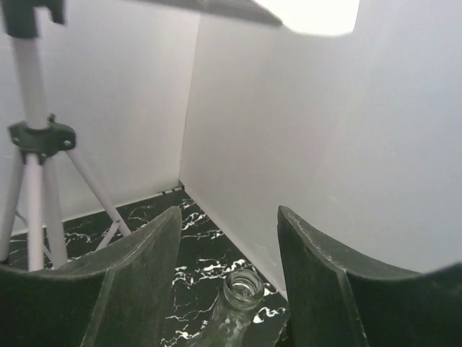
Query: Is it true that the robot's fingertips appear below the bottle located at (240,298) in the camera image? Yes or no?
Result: no
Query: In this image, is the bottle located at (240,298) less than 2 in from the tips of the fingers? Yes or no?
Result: no
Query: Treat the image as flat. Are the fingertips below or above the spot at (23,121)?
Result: below
